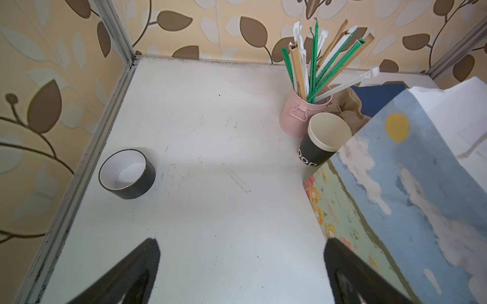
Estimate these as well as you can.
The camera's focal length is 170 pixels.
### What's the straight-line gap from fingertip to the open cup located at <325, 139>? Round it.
0.31 meters

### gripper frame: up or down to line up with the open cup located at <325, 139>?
down

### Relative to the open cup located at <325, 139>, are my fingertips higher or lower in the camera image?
lower

